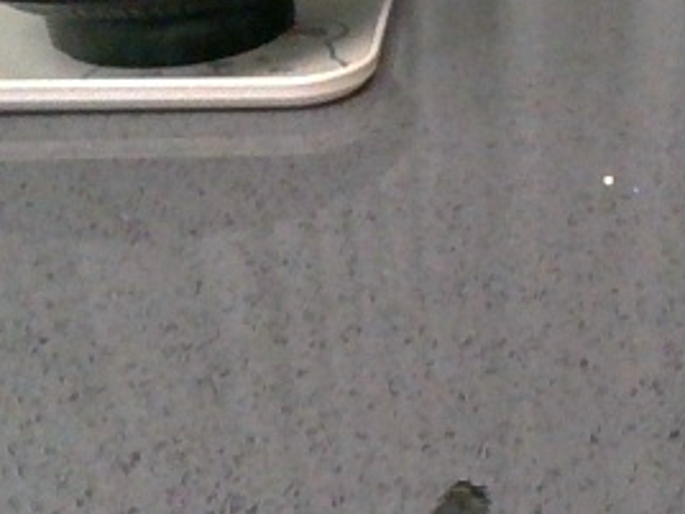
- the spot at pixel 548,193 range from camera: 0.334 meters
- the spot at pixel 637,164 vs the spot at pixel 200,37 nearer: The spot at pixel 637,164
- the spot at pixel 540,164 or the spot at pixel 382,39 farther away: The spot at pixel 382,39
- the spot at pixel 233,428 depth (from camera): 0.244 meters
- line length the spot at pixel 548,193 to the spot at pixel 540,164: 0.022 meters
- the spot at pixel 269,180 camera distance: 0.357 meters
